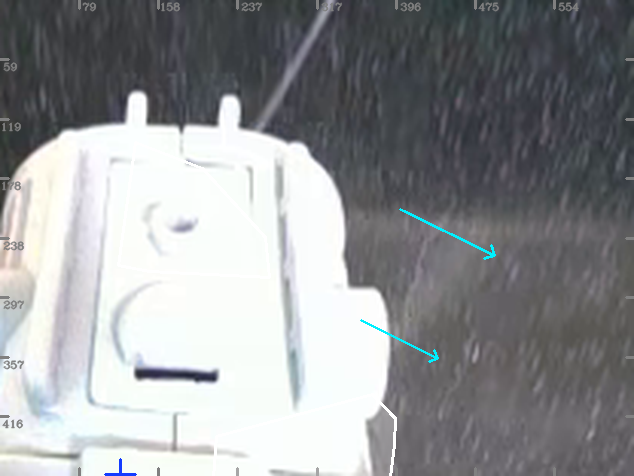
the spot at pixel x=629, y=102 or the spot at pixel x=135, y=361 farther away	spot at pixel x=629, y=102
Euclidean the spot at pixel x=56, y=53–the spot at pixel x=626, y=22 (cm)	16.6
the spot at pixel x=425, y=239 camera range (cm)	27.1
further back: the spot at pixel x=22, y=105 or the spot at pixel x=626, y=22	spot at pixel x=626, y=22
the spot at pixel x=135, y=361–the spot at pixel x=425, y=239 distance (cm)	18.6
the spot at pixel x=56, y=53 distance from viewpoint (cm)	27.5
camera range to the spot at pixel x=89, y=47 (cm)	27.8
